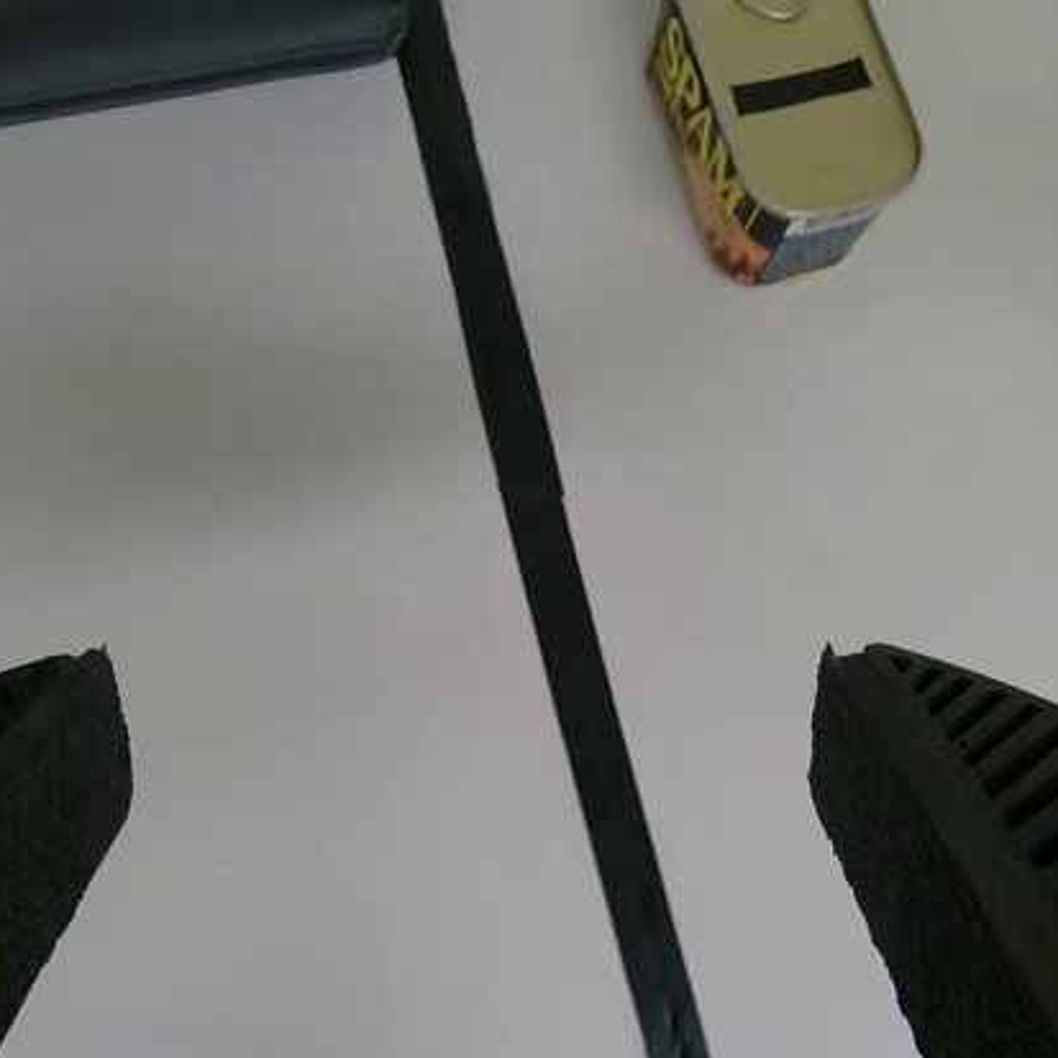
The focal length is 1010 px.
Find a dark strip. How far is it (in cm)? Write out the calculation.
Pixel: (838, 78)
Endpoints: (737, 102), (867, 72)
Size in the image = sqrt((867 - 737)^2 + (102 - 72)^2) = 133 px
Real size: about 4.0 cm
Depth = focal length * real size / size in the image = 1010 * 4.0 / 133 = 30.4 cm
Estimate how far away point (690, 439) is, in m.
0.32
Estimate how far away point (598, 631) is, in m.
0.31
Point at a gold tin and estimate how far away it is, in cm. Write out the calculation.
Pixel: (792, 126)
Endpoints: (679, 155), (901, 85)
Size in the image = sqrt((901 - 679)^2 + (155 - 85)^2) = 233 px
Real size: about 6.7 cm
Depth = focal length * real size / size in the image = 1010 * 6.7 / 233 = 29.0 cm
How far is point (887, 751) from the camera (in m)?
0.09
